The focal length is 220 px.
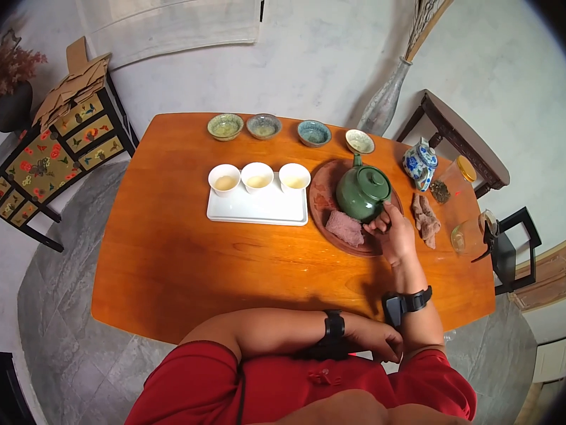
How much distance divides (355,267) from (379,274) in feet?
0.214

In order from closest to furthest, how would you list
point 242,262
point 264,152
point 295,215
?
point 242,262 → point 295,215 → point 264,152

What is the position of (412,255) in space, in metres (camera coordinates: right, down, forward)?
(0.228, 0.073, 0.330)

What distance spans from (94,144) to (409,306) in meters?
1.190

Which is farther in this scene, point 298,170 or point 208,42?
point 208,42

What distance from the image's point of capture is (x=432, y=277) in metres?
0.447

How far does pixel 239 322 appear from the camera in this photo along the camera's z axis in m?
0.281

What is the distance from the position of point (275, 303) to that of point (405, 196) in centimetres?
43.4

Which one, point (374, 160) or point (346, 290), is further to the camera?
point (374, 160)

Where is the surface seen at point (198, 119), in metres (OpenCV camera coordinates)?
(-0.236, -0.265, 0.542)

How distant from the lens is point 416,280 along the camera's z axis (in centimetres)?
32.2

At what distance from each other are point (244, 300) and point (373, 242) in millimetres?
296

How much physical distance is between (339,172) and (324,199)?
3.53 inches

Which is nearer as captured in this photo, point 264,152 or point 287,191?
point 287,191

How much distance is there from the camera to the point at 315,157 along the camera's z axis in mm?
537

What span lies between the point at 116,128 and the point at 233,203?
753mm

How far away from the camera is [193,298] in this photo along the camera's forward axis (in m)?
0.357

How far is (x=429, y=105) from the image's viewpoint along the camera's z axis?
2.830 ft

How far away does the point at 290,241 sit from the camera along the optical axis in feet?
1.424

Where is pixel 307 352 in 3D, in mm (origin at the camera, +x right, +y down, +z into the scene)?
(42, 231, 307)

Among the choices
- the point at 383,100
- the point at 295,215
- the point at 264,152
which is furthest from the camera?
the point at 383,100

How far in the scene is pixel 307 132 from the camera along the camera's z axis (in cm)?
54.6

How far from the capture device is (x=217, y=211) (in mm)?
420
